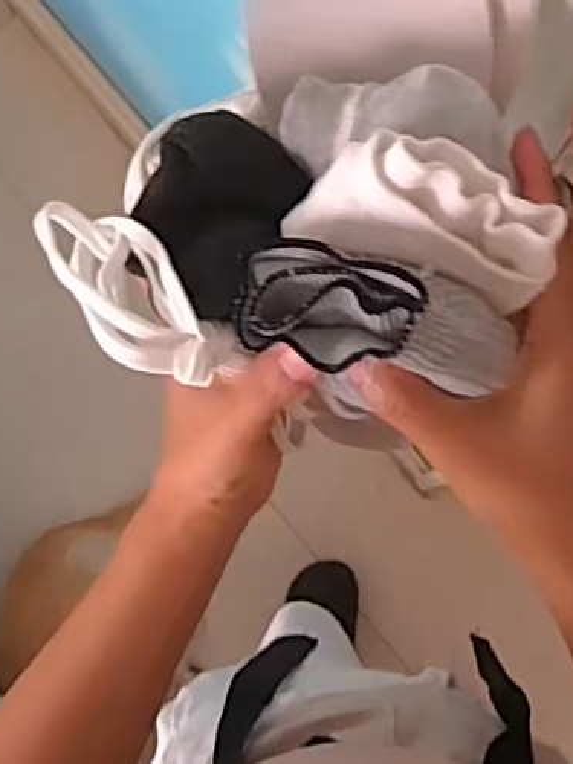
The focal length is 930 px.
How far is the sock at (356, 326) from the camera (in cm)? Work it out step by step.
Edge pixels: (244, 287), (513, 360)
Real span ~ 8.9 cm
Span in pixels = sqrt((513 - 244)**2 + (360 - 287)**2) = 279 px
Depth = focal length * real span / span in pixels = 930 * 8.9 / 279 = 29.7 cm
